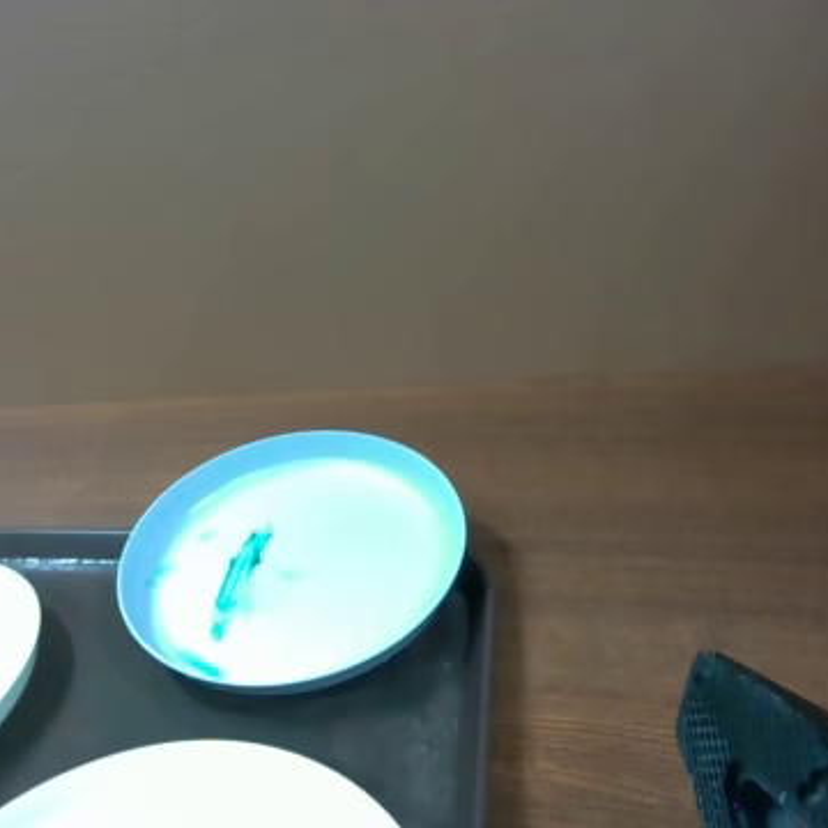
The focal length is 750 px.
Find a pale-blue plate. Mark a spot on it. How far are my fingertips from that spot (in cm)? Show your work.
Where the fingertips would meet: at (320, 685), depth ~ 9.5 cm
Pale-blue plate: at (293, 555), depth ~ 40.9 cm
Forward = object depth - fingertip depth = 40.9 - 9.5 = 31.4 cm
Right of the fingertips ~ -1.6 cm
Down from the fingertips ~ 4.4 cm
Distance = sqrt(forward**2 + right**2 + down**2) = sqrt(31.4**2 + (-1.6)**2 + 4.4**2) = 31.7 cm
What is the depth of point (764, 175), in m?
0.51
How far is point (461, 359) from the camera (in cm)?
61.2
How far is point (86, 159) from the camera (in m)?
0.60
